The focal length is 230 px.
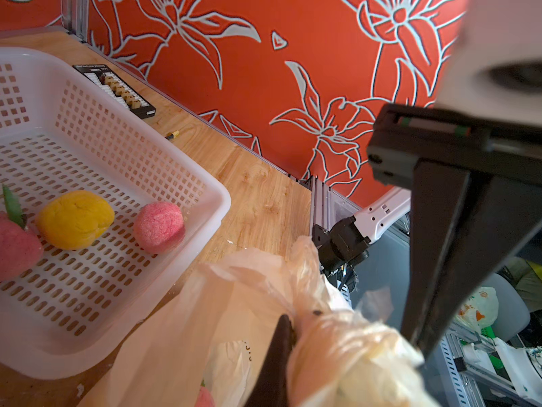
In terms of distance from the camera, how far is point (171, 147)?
379mm

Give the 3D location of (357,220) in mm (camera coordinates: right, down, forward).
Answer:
(188, 34, 470)

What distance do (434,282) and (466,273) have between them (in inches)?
0.49

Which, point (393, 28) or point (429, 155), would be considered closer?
point (429, 155)

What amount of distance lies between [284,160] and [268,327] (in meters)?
0.683

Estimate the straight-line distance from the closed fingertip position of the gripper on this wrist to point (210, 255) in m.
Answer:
0.348

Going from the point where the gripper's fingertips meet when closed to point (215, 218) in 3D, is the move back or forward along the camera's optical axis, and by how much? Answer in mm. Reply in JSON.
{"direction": "forward", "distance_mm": 241}

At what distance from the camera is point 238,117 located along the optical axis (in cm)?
70.5

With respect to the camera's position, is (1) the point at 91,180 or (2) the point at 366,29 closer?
(1) the point at 91,180

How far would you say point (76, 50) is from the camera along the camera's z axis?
0.563m

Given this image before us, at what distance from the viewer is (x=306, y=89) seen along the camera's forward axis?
0.614 m

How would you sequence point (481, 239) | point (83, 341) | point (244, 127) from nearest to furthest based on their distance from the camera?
point (481, 239), point (83, 341), point (244, 127)

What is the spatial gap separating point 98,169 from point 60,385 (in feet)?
0.904

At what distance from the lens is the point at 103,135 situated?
39.1cm

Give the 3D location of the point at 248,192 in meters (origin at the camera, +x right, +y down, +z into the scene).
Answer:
(-0.051, -0.027, 0.567)

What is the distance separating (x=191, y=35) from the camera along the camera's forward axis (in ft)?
1.957

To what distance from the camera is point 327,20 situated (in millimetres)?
513

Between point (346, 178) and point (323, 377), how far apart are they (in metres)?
0.751

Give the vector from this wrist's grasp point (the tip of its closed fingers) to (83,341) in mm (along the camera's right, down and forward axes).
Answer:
(-216, 94, 185)

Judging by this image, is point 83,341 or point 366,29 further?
point 366,29

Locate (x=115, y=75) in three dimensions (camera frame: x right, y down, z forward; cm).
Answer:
(-34.3, -26.9, 54.5)

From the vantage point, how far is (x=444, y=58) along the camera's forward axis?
1.640 feet

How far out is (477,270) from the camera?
8.3 centimetres

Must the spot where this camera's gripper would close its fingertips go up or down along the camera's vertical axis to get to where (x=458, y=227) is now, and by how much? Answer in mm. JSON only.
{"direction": "up", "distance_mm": 38}

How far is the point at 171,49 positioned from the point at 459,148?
0.730 metres

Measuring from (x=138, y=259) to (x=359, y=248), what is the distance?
15.51 inches

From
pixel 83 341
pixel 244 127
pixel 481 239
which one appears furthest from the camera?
pixel 244 127
